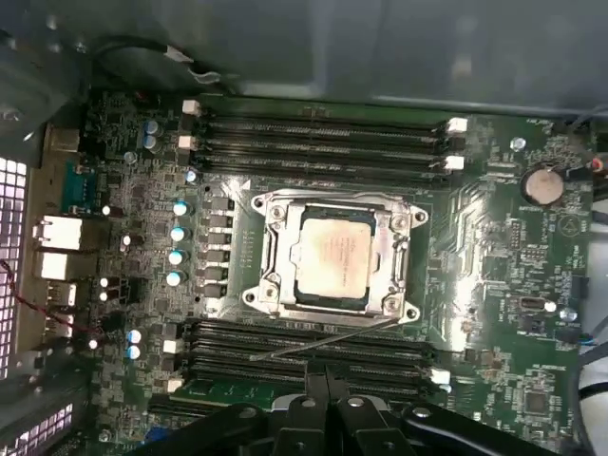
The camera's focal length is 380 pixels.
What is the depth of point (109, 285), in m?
0.225
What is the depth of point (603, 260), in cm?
23.0
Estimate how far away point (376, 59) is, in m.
0.174
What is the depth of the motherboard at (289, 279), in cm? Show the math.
True size ≈ 29.3 cm
Endpoints: (97, 272), (585, 290)
Apparent size = √((585 - 97)² + (290 - 272)²) = 488 px
Depth = focal length · true size / apparent size = 380 · 29.3 / 488 = 22.8 cm
